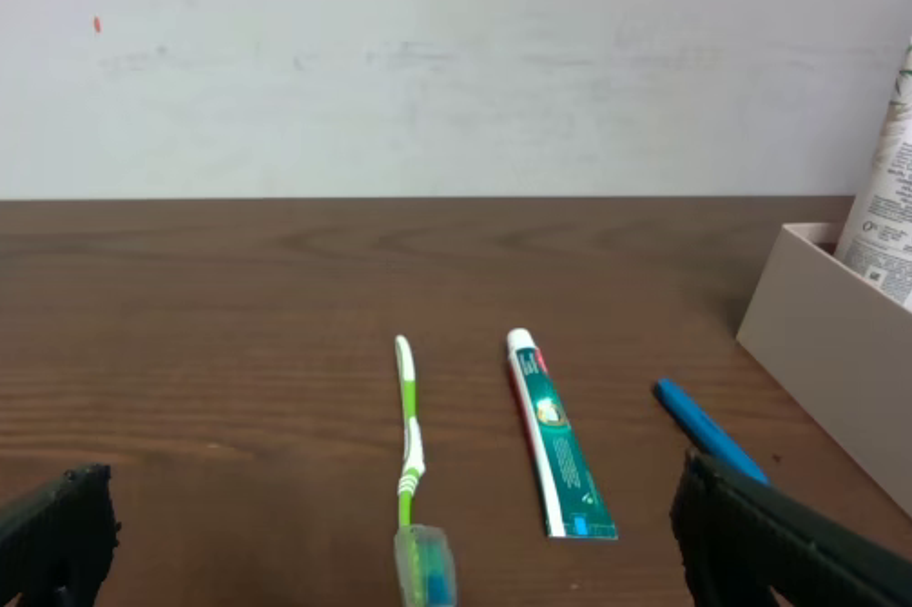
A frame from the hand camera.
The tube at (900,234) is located 36.8 cm from the end effector's fingertips.
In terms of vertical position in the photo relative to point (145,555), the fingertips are further up.
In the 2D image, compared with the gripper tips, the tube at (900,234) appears higher.
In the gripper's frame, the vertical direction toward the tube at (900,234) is down.
